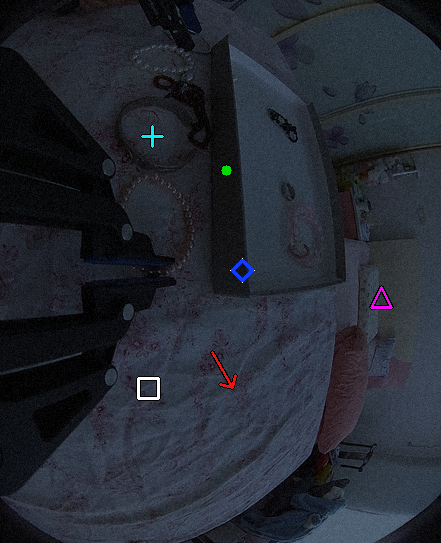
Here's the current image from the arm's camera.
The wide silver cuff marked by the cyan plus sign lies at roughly 12 cm from the camera.
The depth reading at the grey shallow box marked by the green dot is 14 cm.
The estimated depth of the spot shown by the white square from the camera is 12 cm.
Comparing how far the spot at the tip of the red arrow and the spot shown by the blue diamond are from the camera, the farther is the spot at the tip of the red arrow.
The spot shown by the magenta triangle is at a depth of 154 cm.
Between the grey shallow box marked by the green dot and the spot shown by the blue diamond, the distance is 7 cm.
